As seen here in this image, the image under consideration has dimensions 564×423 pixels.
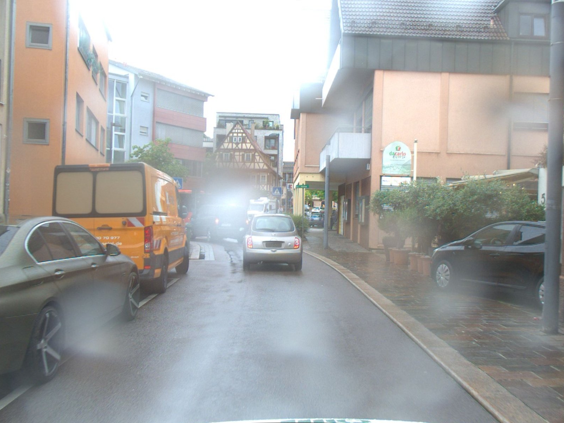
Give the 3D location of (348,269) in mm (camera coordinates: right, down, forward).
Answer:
(1785, 1494, 15275)

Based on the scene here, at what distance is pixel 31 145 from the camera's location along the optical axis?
1776 centimetres

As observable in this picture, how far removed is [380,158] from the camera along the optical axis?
2343 cm

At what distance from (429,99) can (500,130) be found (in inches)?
123

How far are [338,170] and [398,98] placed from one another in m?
8.48

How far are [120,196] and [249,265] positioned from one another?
595cm

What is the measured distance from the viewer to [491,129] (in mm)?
23504

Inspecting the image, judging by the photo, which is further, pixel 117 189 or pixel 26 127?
pixel 26 127

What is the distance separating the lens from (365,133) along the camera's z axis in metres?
26.6

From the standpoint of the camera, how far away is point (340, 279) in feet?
44.1

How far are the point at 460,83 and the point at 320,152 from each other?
10741 mm

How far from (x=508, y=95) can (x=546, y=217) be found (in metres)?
18.7

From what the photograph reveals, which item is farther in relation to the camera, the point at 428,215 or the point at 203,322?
the point at 428,215

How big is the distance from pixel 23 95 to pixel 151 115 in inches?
1431

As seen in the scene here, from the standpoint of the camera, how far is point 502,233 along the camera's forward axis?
637 cm

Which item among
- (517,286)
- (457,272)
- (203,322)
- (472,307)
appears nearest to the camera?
(203,322)

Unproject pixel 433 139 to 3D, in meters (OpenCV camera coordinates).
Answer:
(6.29, -2.87, 23.52)

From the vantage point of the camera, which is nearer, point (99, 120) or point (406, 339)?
point (406, 339)

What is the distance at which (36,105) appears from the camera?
699 inches

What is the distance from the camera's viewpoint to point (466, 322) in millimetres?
7702

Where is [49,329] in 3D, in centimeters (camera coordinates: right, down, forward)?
(-210, 101, 520)

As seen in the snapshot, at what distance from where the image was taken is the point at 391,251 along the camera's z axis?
18914 millimetres

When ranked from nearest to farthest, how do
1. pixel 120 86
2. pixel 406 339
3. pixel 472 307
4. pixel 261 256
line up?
pixel 406 339
pixel 472 307
pixel 261 256
pixel 120 86
